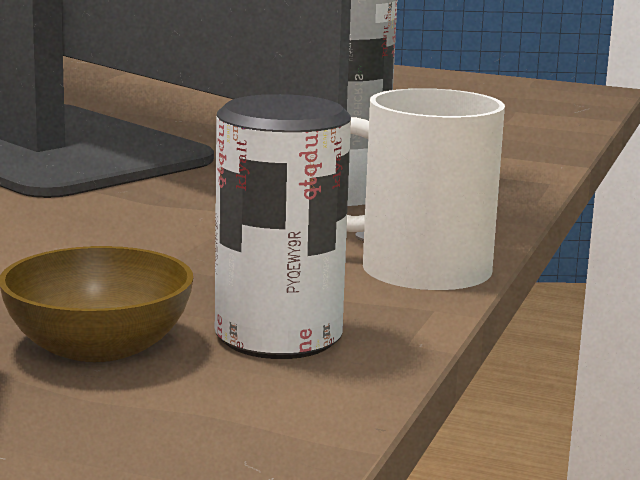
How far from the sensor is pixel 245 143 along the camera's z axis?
64.3 cm

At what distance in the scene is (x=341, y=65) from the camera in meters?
0.808

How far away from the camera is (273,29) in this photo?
0.840 meters

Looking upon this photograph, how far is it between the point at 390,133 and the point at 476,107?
0.075 meters

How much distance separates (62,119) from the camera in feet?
3.332

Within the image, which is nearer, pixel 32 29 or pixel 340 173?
pixel 340 173

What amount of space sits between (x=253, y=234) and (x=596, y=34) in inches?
108.12

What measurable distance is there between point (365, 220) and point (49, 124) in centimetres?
31.5

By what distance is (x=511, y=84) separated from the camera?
4.454ft

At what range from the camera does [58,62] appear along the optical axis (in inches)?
39.39

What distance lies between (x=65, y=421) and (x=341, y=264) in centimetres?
16.1

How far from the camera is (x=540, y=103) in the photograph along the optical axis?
1276 mm

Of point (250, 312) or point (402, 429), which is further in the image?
point (250, 312)

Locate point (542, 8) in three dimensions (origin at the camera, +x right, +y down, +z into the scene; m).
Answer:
(0.531, -0.553, 3.237)

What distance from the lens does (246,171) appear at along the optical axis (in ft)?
2.122

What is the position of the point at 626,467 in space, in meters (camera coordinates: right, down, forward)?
(0.476, 0.353, 2.107)

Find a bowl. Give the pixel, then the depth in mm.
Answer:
[96, 288], 715 mm

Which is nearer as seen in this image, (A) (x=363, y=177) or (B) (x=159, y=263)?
(B) (x=159, y=263)
